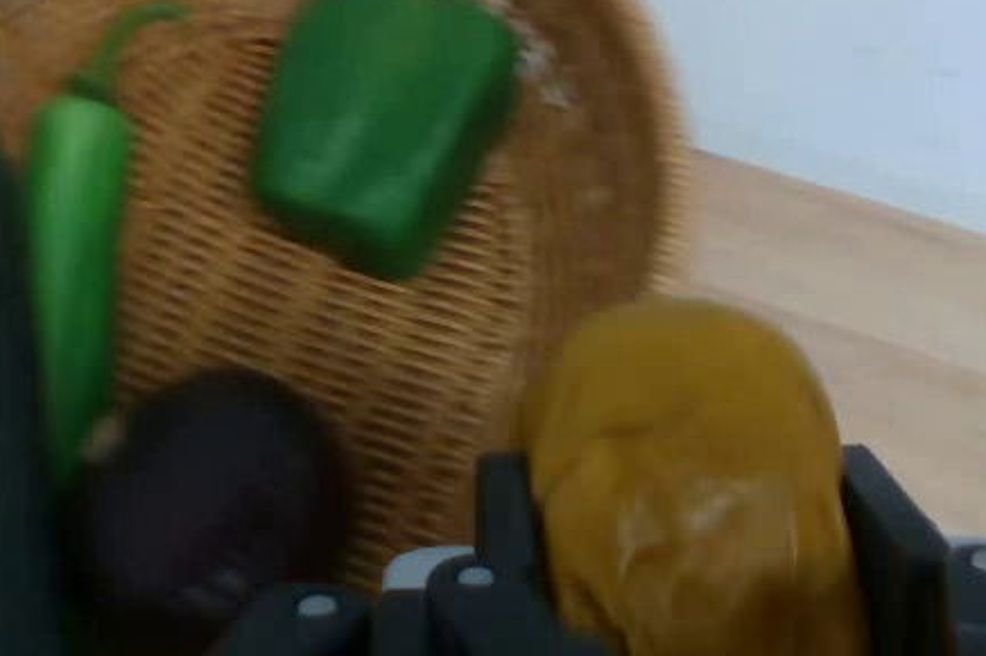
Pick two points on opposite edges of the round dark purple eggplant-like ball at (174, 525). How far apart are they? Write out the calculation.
True size ≈ 7.6 cm
Edges: (74, 589), (332, 426)
Size in pixels = √((332 - 74)² + (589 - 426)²) = 305 px
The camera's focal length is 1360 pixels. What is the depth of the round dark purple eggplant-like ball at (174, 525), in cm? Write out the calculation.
Depth = focal length × true size / size in pixels = 1360 × 7.6 / 305 = 33.9 cm
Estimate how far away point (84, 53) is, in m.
0.440
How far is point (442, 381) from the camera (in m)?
0.415
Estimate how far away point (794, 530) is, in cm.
16.9
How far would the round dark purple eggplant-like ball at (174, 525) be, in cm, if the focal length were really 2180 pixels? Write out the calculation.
Depth = focal length × true size / size in pixels = 2180 × 7.6 / 305 = 54.3 cm
